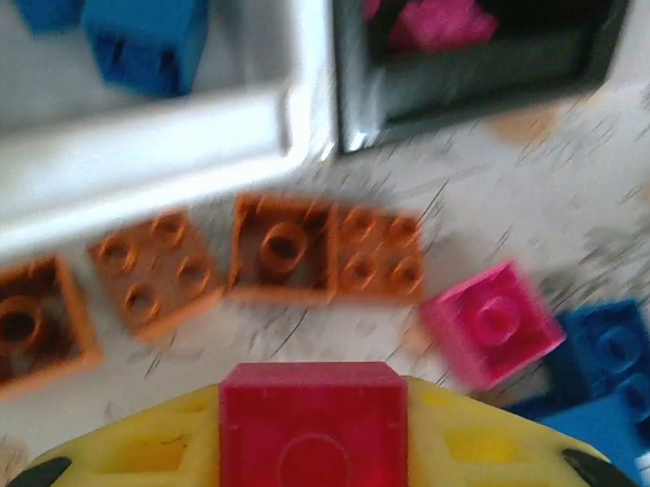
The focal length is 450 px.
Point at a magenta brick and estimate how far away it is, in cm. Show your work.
Pixel: (314, 441)
Edge pixels: (219, 438), (407, 438)
Apparent size = 407 − 219 = 188 px
True size ≈ 2.9 cm
Depth = focal length × true size / apparent size = 450 × 2.9 / 188 = 6.9 cm
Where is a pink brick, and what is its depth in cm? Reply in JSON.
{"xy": [492, 321], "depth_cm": 14.8}
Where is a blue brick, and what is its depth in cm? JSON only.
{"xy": [612, 361], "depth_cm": 15.2}
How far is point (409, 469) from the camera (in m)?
0.06
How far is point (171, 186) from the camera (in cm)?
12.8
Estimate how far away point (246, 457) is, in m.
0.07
